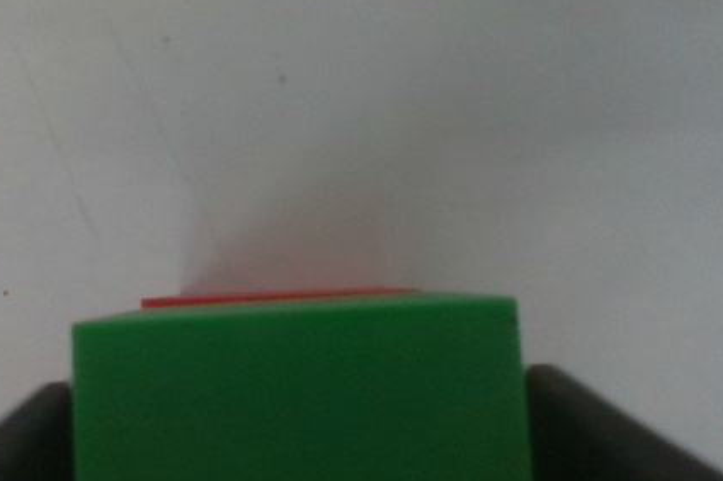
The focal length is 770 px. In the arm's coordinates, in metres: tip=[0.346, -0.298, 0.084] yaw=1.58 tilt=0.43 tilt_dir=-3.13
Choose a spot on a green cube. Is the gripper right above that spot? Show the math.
Green cube: at (298, 418)
Spot straight below the gripper: (308, 421)
Error right in the picture ≈ -0.002 m
Error up in the picture ≈ 0.007 m
Picture right, in the arm's axes = (cos(yaw), sin(yaw)) = (cos(1.58), sin(1.58)) = (-0.009, 1.000)
Picture up, in the arm's axes = (-sin(yaw), cos(yaw)) = (-1.000, -0.009)
Move = error right × picture right + error up × picture up = -0.002 × (-0.009, 1.000) + 0.007 × (-1.000, -0.009) = (-0.007, -0.002) m
New position = tip + move = (0.346, -0.298) + (-0.007, -0.002) = (0.339, -0.300) m
Length of the move = √((-0.007)² + (-0.002)²) = 0.007 m
Lined up (within 0.02 m)? 0.007 < 0.02, so yes
